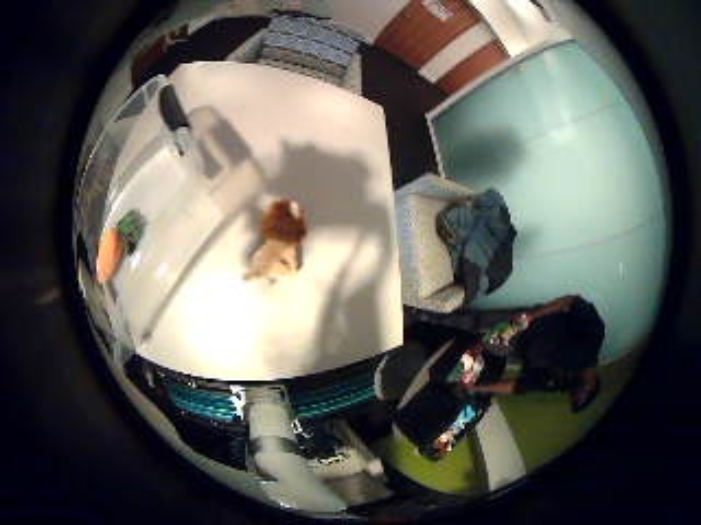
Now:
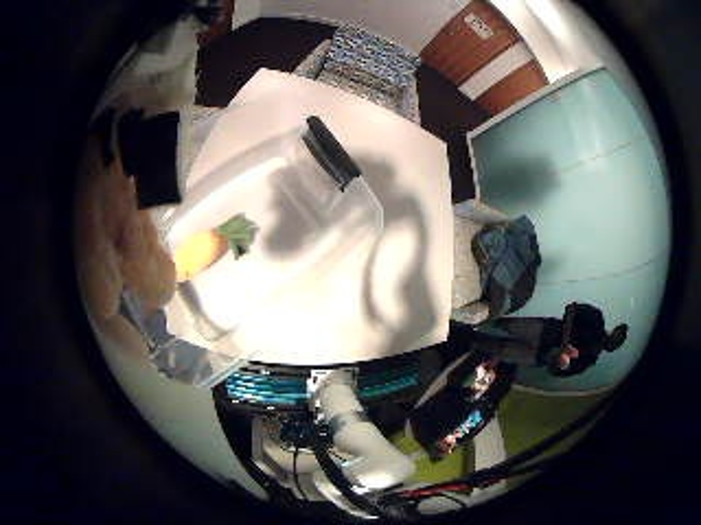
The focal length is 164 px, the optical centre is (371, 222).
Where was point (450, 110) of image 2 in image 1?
[408, 94]
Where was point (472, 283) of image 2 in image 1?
[440, 266]
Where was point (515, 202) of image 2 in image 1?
[482, 178]
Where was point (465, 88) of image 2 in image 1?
[424, 71]
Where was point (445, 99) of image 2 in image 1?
[403, 83]
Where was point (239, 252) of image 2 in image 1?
[131, 248]
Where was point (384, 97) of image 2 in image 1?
[323, 75]
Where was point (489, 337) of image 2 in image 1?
[472, 320]
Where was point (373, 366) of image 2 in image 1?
[308, 382]
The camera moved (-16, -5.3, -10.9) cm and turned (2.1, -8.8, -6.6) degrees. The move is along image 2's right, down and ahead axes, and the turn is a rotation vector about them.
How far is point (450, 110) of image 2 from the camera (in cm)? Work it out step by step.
Same point in image 1: (408, 94)
Lens distortion: too large to triangulate
Depth by eye: about 260.2 cm
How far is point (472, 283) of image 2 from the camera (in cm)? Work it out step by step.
Same point in image 1: (440, 266)
Lens distortion: too large to triangulate
Depth by eye: about 107.0 cm
